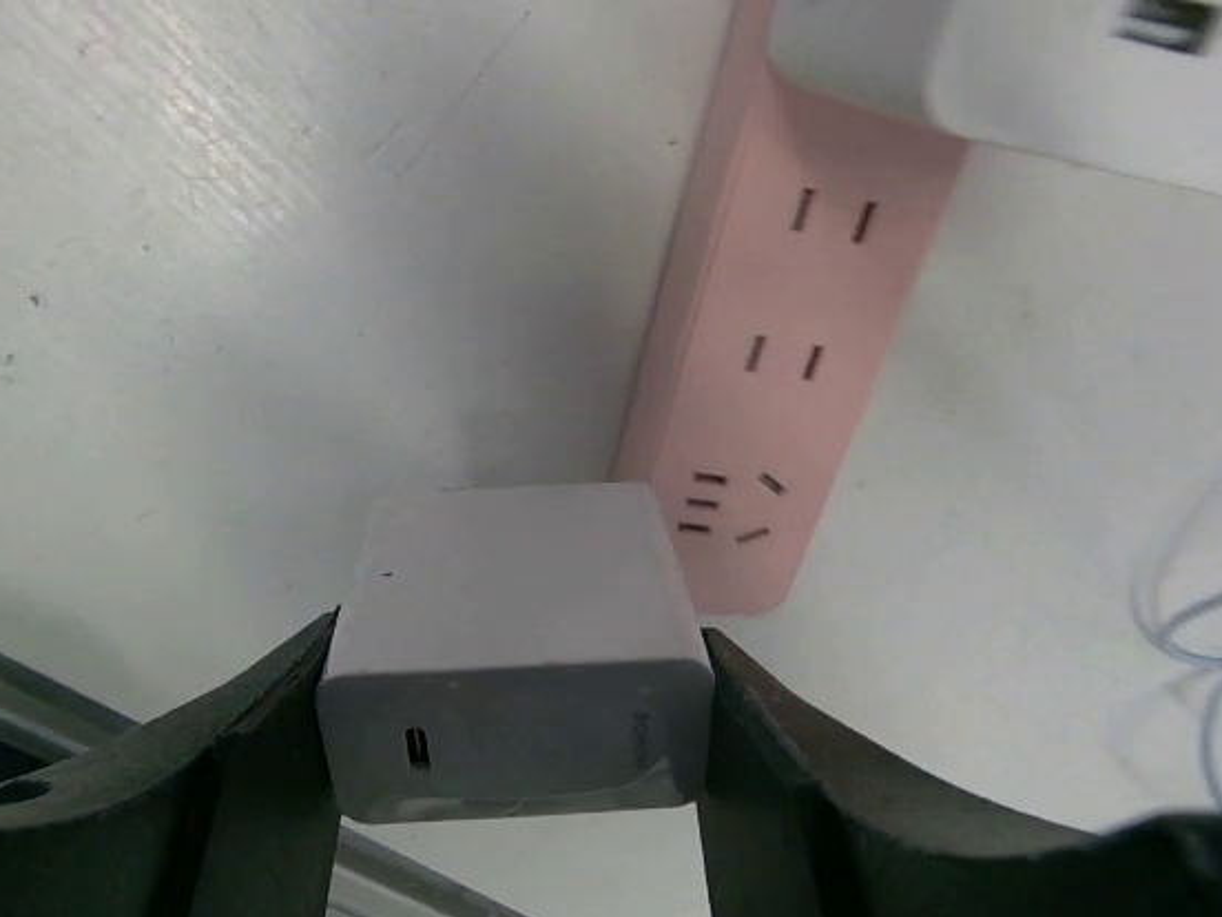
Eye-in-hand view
The white adapter at 519,670: how wide? [mm] Format: JSON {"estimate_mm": 51}
In this image, which is closer: the white adapter at 519,670 or the pink power strip at 815,198? Format: JSON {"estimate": "white adapter"}
